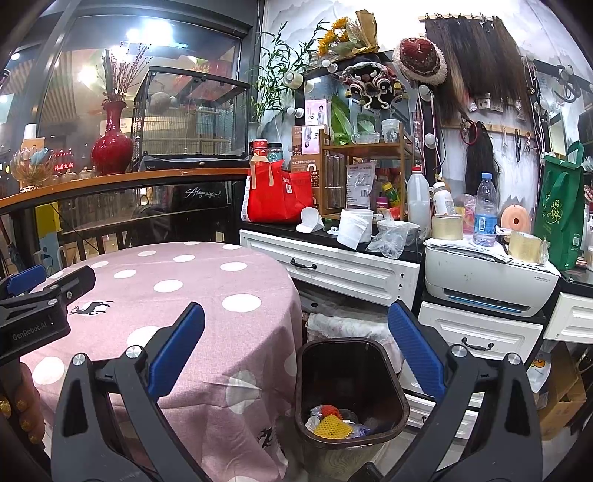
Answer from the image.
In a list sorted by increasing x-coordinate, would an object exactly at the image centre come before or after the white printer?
before

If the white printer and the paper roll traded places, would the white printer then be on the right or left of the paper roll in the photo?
left

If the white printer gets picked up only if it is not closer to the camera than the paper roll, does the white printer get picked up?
no

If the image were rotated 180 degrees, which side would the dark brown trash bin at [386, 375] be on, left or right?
left

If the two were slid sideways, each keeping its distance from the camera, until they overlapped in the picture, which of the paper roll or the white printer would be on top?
the white printer

